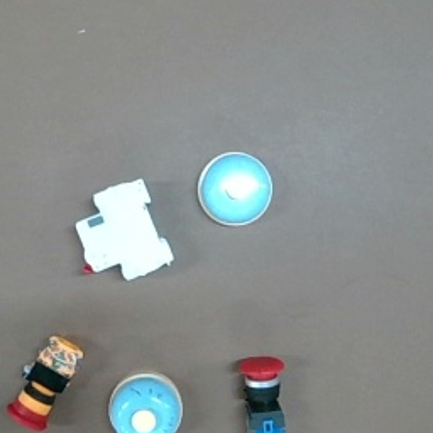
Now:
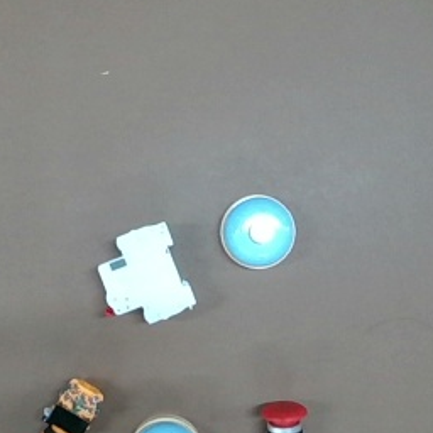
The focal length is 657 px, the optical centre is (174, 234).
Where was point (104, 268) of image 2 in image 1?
[81, 225]
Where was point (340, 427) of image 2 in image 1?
[317, 381]
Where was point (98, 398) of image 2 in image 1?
[78, 355]
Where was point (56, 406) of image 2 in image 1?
[36, 363]
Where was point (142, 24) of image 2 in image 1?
out of view
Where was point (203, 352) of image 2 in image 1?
[182, 309]
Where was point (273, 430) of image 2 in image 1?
[250, 384]
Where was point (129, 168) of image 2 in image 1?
[106, 126]
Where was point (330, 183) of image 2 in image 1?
[307, 140]
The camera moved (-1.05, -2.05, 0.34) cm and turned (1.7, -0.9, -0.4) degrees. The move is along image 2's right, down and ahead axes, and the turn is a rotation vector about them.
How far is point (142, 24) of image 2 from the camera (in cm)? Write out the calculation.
In image 1: out of view, so can't triangulate
Estimated depth ≈ 57.8 cm
